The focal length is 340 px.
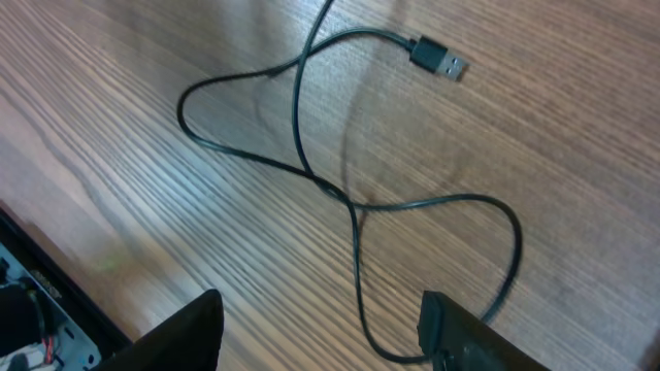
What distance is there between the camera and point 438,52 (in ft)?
0.628

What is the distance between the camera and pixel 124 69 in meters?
0.285

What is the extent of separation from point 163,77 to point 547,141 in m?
0.275

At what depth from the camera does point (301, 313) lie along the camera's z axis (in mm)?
249

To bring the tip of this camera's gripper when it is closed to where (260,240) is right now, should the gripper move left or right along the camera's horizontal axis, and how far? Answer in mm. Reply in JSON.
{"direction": "left", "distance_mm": 50}

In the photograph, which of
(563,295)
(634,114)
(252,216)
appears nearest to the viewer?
(634,114)

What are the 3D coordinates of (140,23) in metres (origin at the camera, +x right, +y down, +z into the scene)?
(-0.153, -0.132, 0.272)

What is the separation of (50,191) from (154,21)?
0.216 m

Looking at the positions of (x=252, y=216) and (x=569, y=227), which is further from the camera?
(x=252, y=216)

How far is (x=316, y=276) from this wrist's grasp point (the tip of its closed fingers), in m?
0.149

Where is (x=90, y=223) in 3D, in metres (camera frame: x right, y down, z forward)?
(-0.232, 0.038, 0.326)

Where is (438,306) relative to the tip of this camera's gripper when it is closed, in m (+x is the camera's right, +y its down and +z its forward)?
(0.029, -0.003, -0.009)

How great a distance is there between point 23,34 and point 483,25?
417 mm

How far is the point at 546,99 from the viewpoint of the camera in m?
0.177

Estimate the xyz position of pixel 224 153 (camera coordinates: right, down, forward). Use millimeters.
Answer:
(-79, -24, 257)

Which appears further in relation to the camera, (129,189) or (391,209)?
(129,189)

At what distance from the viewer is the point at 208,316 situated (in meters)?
0.082

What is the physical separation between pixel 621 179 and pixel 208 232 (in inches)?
10.63

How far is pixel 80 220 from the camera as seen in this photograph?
33.0cm

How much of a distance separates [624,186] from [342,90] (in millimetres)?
162

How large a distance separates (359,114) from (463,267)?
0.114 metres

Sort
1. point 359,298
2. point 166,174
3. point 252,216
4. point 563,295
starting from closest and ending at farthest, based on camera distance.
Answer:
point 563,295 < point 359,298 < point 252,216 < point 166,174

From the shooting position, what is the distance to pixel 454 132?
19.6cm

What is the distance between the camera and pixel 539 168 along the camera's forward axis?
18.2 cm

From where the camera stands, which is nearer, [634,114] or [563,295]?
[634,114]

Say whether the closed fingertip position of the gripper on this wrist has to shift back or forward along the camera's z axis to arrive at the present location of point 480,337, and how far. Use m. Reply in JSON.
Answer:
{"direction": "back", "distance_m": 0.029}

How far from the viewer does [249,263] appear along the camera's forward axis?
261mm
